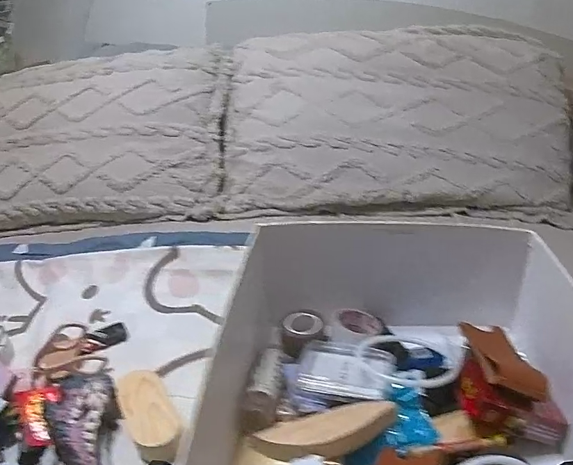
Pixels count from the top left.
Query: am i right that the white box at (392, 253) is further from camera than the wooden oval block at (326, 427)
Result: yes
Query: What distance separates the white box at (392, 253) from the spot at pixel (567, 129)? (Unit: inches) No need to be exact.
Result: 24 in or so.
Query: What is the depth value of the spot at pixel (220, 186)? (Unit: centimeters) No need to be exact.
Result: I'd estimate 78 cm.
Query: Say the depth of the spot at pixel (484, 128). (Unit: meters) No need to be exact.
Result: About 0.71 m from the camera.
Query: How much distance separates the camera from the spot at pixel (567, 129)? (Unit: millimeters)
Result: I'd say 708 mm.
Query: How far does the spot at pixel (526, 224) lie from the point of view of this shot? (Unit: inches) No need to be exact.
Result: Looks like 26 in.
